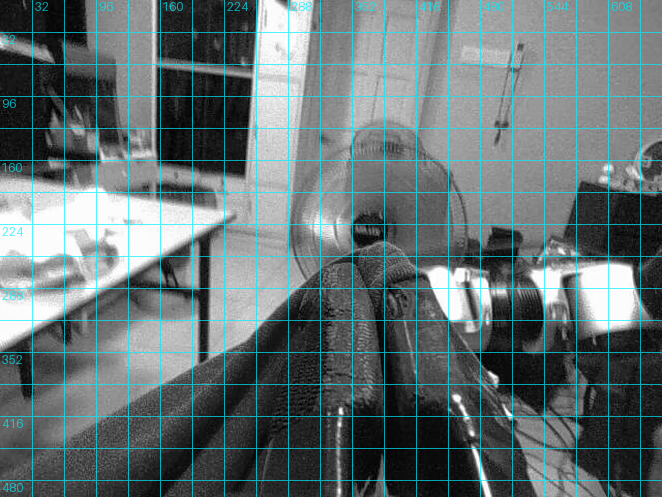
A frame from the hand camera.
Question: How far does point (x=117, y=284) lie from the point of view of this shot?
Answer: About 647mm.

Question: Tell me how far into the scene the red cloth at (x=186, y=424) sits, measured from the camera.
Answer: About 91mm.

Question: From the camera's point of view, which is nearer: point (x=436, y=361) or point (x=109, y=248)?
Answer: Point (x=436, y=361).

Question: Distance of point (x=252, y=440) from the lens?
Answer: About 85mm.

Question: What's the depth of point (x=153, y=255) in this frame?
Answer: About 766mm.

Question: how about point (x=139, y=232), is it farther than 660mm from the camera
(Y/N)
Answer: Y.

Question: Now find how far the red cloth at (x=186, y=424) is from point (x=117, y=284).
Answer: About 635mm.

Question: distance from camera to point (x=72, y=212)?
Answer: About 829mm.

